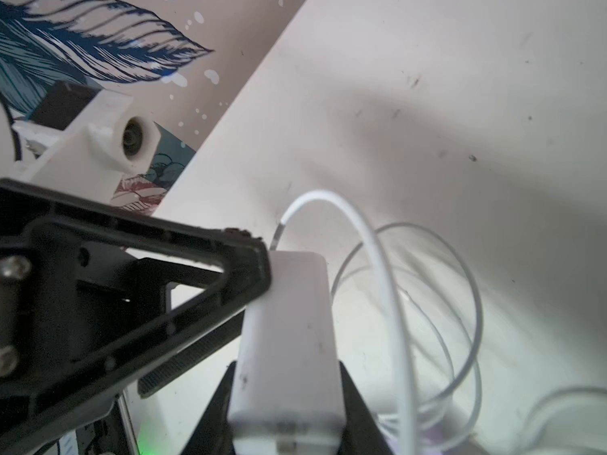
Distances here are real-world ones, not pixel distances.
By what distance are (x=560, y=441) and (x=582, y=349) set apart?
0.054 meters

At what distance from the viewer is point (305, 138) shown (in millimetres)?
327

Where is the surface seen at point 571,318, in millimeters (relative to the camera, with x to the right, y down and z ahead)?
(173, 55, 189)

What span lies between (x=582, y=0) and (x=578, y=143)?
5.00 inches

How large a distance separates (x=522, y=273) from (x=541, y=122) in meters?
0.115

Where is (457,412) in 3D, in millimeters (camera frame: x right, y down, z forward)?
(106, 120, 201)

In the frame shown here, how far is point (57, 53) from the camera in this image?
0.304 metres

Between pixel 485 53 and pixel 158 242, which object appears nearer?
pixel 158 242

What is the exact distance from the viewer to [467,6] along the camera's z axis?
0.280 m

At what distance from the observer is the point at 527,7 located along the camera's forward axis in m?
0.254

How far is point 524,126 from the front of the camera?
0.752 feet

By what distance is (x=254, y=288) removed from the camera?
83mm

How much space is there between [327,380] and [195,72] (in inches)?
18.57

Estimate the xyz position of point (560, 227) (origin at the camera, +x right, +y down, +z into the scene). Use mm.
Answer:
(180, 0, 203)

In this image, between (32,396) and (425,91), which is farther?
(425,91)

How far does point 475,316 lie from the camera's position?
0.211 meters

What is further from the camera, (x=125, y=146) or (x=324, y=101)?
(x=324, y=101)

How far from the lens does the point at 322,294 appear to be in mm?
88

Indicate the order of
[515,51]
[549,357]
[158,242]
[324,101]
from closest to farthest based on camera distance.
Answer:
[158,242] < [549,357] < [515,51] < [324,101]

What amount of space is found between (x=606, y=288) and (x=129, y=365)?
26.4cm

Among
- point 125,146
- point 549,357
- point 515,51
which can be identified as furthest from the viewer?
point 515,51

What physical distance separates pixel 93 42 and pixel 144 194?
0.222m

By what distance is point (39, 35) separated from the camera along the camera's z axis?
28.6cm
